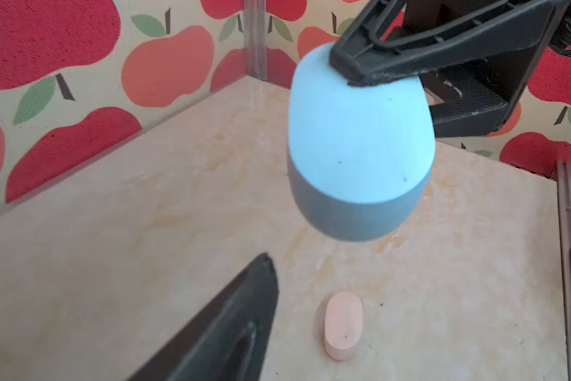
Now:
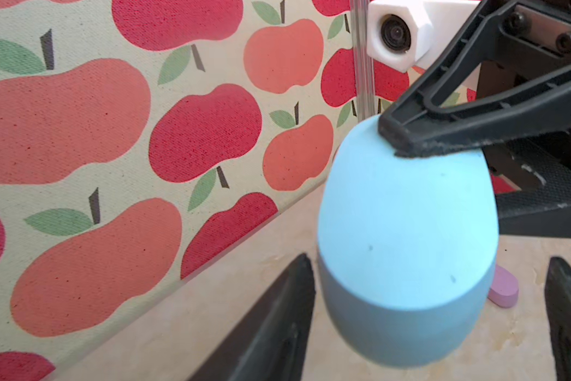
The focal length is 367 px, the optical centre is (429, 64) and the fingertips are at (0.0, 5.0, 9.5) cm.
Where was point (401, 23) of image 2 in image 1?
out of view
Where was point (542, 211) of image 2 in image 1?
[460, 118]
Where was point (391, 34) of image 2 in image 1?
out of view
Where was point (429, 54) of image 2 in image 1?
out of view
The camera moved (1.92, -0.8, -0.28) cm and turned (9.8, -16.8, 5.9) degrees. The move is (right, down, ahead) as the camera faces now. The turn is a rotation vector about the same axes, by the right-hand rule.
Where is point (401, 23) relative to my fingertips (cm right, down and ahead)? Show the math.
Match in image 1: out of view, so can't triangulate
Depth by eye ~ 16.5 cm
Right of the camera ~ -1.2 cm
Down from the camera ~ -1.7 cm
From the fingertips = (right, down, depth) - fingertips = (-1.2, -1.7, 16.5) - (0.0, 5.0, 9.5) = (-1.2, -6.7, 7.0) cm
Would closing now pinch that exact spot? no
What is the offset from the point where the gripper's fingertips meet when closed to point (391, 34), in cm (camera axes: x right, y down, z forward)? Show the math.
Match in image 1: out of view, so can't triangulate
Depth by eye ~ 16.8 cm
Right of the camera = (x - centre x) * depth / focal length = (391 - 429) * 16.8 / 367 = -1.7 cm
Down from the camera = (y - centre y) * depth / focal length = (34 - 64) * 16.8 / 367 = -1.4 cm
From the fingertips = (right, down, depth) - fingertips = (-1.7, -1.4, 16.8) - (0.0, 5.0, 9.5) = (-1.7, -6.4, 7.3) cm
Would closing now pinch that exact spot? no
